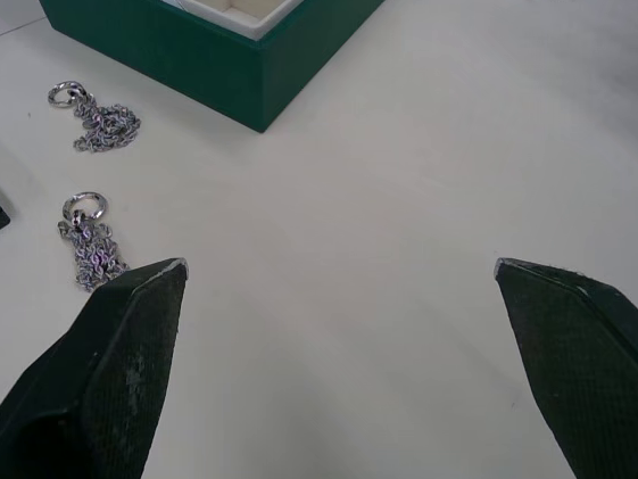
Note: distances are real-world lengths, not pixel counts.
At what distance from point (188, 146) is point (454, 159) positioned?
15.1 cm

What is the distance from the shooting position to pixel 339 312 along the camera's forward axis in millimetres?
207

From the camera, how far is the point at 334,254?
8.72 inches

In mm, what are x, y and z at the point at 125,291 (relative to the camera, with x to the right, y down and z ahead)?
(-32, 9, 73)

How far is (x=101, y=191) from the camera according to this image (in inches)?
9.07

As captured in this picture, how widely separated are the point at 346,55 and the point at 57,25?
18.6cm

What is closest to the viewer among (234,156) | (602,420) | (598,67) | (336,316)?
(602,420)

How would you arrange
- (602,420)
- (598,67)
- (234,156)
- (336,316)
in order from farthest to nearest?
(598,67) → (234,156) → (336,316) → (602,420)

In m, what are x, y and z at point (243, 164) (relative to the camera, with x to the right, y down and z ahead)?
(-0.041, -0.041, 0.242)

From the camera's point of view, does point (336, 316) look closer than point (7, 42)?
Yes

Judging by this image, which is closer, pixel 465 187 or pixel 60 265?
pixel 60 265

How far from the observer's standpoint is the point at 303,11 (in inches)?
8.69

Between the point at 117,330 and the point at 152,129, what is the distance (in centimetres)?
20.8

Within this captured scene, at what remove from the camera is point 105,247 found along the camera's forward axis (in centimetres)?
21.3

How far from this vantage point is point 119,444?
0.063 meters

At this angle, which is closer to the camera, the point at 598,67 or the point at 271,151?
the point at 271,151

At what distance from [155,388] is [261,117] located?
184mm

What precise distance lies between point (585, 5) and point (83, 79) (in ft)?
1.215

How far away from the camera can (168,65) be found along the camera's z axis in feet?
0.808

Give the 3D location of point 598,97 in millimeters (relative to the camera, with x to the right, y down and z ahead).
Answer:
(182, -93, 292)

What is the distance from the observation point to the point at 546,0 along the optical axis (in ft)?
1.136

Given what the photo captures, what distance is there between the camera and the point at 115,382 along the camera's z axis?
0.062 metres

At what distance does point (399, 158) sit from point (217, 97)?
4.21 inches
